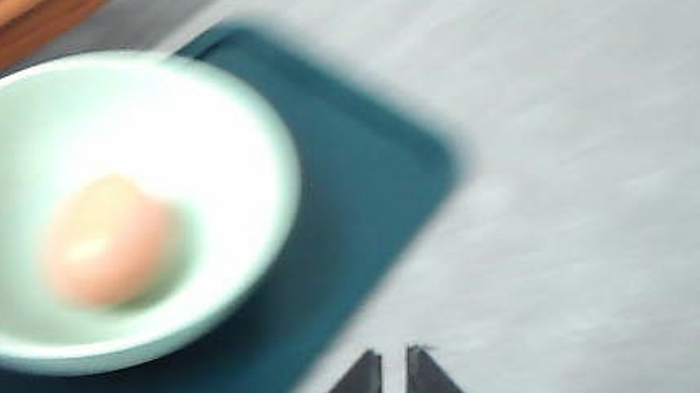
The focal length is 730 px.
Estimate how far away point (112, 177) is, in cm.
29.7
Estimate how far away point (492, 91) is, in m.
0.417
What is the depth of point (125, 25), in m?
0.402
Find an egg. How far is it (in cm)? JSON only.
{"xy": [109, 233], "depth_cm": 27.7}
